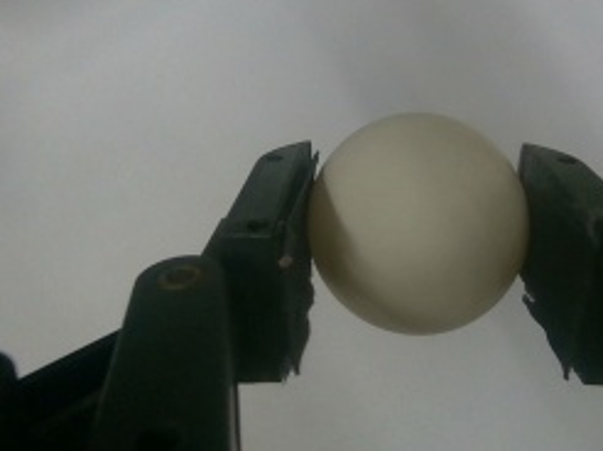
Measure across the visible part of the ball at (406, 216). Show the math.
Physical size ≈ 4.0 cm
Edge pixels: (326, 163), (509, 285)
Apparent size = √((509 − 326)² + (285 − 163)²) = 220 px
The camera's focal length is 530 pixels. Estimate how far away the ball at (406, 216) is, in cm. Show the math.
Depth = focal length × physical size / apparent size = 530 × 4.0 / 220 = 9.6 cm
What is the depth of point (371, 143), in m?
0.098
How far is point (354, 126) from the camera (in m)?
0.277
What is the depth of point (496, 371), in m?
0.273
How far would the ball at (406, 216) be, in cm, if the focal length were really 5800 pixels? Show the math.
Depth = focal length × physical size / apparent size = 5800 × 4.0 / 220 = 105.5 cm
